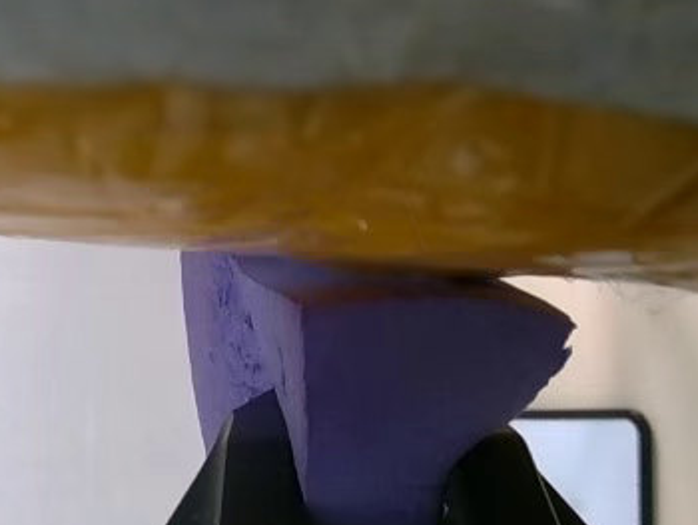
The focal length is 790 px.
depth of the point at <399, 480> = 7.1 centimeters
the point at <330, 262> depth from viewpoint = 6.4 centimeters
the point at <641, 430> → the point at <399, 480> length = 31.1 centimeters
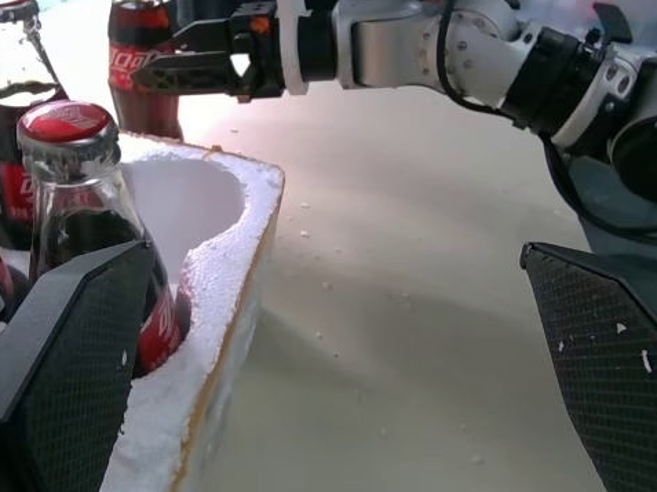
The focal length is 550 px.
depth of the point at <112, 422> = 7.9 centimeters
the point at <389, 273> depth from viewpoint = 37.9 centimeters
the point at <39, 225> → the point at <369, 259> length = 25.1 centimeters
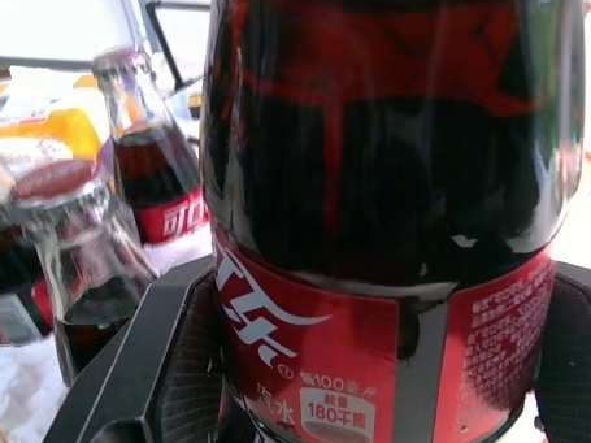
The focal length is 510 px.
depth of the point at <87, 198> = 13.1 centimeters
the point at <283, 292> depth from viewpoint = 6.1 centimeters
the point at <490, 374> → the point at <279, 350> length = 2.8 centimeters
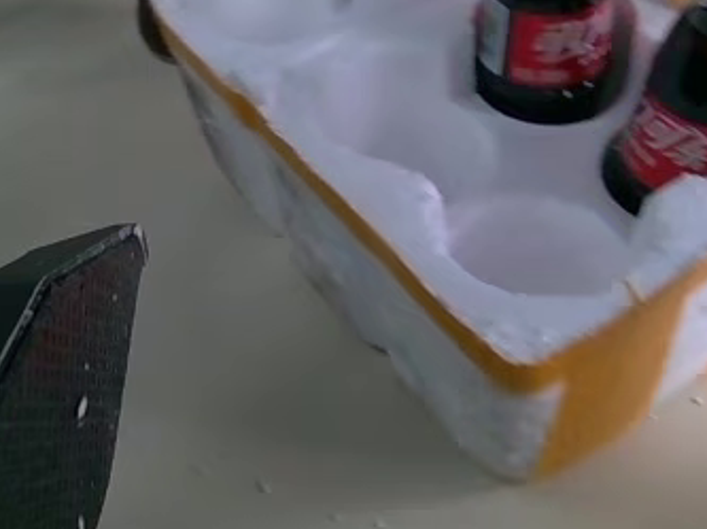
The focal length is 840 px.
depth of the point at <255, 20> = 36.6 centimeters
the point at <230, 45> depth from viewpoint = 32.6 centimeters
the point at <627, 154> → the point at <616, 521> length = 12.3 centimeters
